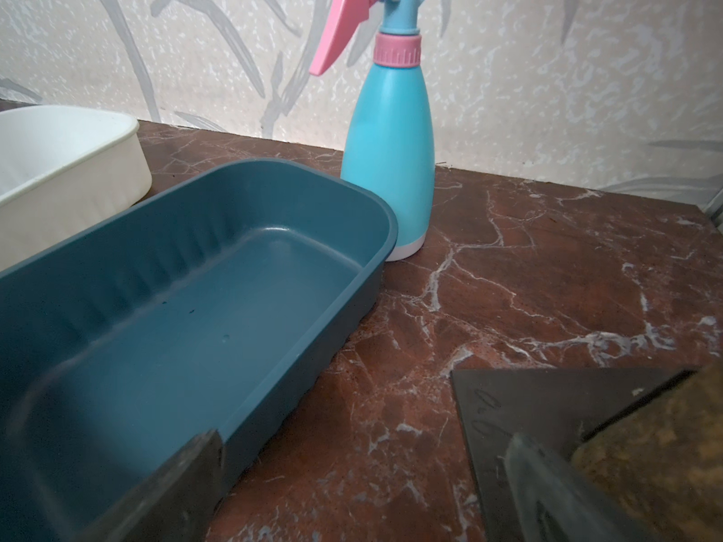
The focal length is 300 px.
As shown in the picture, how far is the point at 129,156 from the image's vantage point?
0.977ft

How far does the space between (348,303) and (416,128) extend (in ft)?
0.431

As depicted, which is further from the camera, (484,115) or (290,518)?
(484,115)

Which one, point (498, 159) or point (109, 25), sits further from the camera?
point (109, 25)

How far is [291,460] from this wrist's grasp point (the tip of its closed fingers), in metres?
0.092

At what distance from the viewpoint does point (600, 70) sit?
13.01 inches

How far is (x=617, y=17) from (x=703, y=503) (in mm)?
396

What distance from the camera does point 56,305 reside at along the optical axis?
0.183 meters

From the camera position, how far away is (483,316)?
0.234m

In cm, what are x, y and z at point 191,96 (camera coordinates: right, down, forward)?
(-26.4, -25.3, 47.7)

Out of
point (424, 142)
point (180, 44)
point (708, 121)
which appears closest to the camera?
point (424, 142)

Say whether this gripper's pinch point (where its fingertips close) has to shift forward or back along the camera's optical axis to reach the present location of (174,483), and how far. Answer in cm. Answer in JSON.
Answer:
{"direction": "back", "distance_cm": 2.3}

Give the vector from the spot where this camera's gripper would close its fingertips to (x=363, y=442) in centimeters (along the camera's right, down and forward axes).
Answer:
(0.1, 4.0, 7.7)

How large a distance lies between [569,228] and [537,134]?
13.8 centimetres

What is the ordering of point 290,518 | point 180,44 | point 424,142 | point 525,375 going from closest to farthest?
point 290,518 → point 525,375 → point 424,142 → point 180,44

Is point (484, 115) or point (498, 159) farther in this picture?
point (498, 159)

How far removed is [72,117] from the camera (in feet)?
1.100

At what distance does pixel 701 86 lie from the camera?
1.038 feet

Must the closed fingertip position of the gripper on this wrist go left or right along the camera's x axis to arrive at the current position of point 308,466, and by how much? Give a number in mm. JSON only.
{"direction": "left", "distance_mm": 29}

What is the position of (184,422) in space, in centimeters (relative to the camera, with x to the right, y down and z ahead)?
(-10.0, 8.0, 17.2)

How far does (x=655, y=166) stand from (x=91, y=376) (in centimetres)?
58.2

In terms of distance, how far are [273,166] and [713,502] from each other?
11.28 inches

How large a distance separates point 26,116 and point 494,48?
514 mm

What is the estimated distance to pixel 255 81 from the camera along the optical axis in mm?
437

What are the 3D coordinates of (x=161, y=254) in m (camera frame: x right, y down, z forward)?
(-0.148, -0.011, 0.226)

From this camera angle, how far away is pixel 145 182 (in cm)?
32.4

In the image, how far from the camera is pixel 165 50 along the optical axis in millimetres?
443
